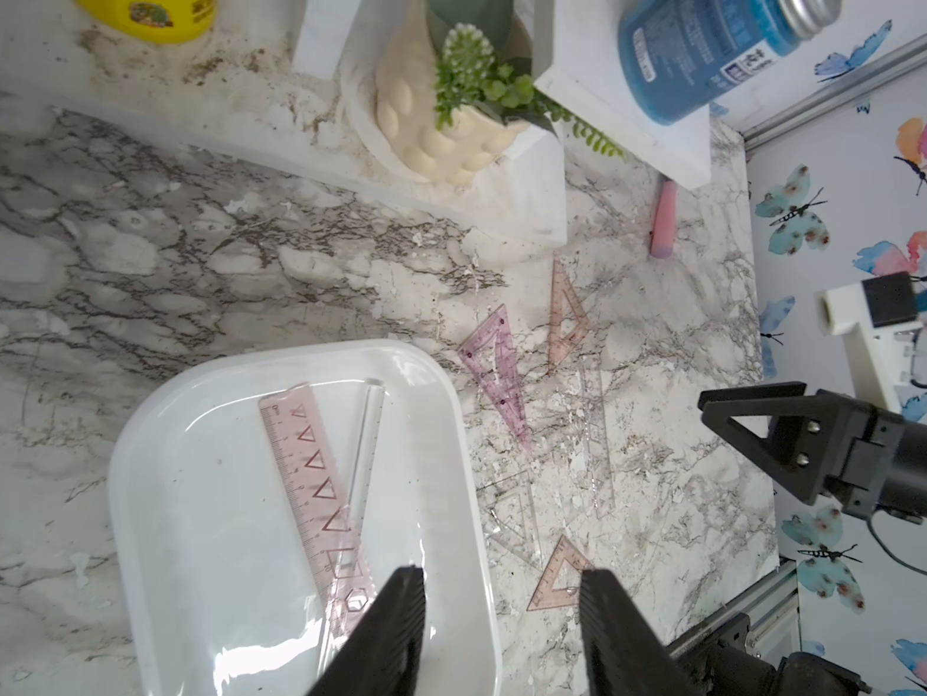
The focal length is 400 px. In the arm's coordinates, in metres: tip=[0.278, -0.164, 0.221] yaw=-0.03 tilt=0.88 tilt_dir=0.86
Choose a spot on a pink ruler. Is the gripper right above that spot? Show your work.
Pink ruler: pixel (502, 385)
Where the gripper would land: (310, 493)
Error right in the image ≈ 0.154 m
Error up in the image ≈ 0.075 m
Image right, in the arm's axes = (cos(yaw), sin(yaw)) = (cos(-0.03), sin(-0.03)) = (1.000, -0.030)
Image up, in the arm's axes = (-sin(yaw), cos(yaw)) = (0.030, 1.000)
Move = error right × image right + error up × image up = 0.154 × (1.000, -0.030) + 0.075 × (0.030, 1.000) = (0.156, 0.070) m
Goal = tip + move = (0.278, -0.164) + (0.156, 0.070) = (0.434, -0.094) m
Distance to move = √(0.156² + 0.070²) = 0.171 m
Lined up (within 0.02 m)? 0.171 ≥ 0.02, so no
